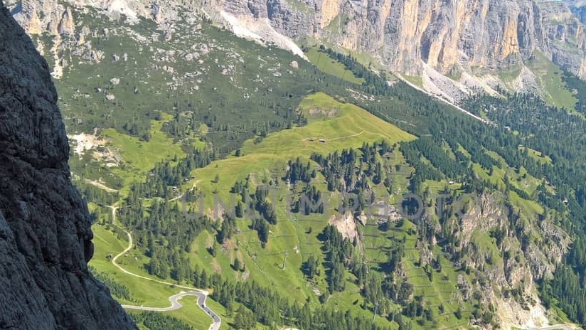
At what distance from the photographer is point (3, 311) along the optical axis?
3984 cm

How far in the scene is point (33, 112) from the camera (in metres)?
54.4

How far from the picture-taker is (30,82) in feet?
184

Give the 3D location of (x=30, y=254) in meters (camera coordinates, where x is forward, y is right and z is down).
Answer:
(50.00, -16.60, 5.70)

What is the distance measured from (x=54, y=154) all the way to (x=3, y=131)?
18.2ft

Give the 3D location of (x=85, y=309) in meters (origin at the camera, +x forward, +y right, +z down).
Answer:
(54.14, -14.29, 10.06)

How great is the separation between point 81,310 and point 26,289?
8.52 metres

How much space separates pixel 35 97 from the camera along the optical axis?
2173 inches

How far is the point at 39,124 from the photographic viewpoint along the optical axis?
179 ft

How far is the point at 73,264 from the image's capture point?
55.1 meters

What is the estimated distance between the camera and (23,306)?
4331 centimetres

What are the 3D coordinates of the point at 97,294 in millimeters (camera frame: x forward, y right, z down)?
(58506, -14595, 9751)

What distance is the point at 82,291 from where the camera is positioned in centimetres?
5514

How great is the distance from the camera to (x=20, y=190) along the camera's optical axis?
52.1 metres

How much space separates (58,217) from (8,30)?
1435cm
